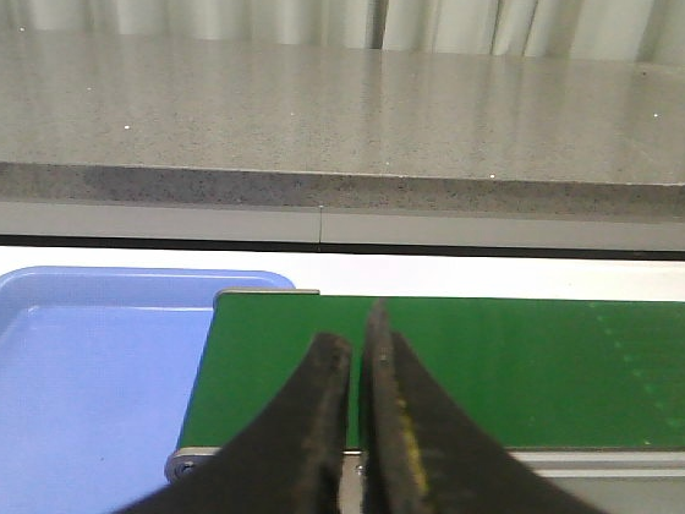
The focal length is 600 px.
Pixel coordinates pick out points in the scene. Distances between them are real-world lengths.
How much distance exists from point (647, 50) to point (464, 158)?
734 mm

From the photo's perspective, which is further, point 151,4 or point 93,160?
point 151,4

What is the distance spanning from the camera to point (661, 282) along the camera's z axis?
0.623 m

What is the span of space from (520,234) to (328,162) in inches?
8.76

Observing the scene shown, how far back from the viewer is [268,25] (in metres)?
1.122

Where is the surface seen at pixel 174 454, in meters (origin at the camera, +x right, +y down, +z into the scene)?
(-0.090, 0.105, 0.331)

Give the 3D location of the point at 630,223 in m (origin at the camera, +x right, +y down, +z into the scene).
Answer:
(0.311, -0.036, 0.642)

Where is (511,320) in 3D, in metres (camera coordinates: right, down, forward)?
(0.125, 0.046, 0.442)

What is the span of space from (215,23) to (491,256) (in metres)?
0.747

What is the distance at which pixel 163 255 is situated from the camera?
24.98 inches

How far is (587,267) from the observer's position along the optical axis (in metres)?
0.645

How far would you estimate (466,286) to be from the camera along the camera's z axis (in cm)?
60.7

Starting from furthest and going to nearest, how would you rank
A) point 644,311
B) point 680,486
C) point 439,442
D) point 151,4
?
1. point 151,4
2. point 644,311
3. point 680,486
4. point 439,442

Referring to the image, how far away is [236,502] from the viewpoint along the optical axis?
65 mm

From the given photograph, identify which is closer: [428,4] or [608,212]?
[608,212]

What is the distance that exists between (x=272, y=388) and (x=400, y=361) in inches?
11.66

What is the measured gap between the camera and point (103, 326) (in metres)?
0.525

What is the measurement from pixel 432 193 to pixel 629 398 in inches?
11.79

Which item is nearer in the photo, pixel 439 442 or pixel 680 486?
pixel 439 442

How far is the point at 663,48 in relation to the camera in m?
1.160

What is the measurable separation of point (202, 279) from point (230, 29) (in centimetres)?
74.3

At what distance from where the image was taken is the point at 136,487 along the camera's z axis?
388 mm

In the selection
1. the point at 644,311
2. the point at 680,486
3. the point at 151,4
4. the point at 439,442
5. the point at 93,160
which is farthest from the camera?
the point at 151,4
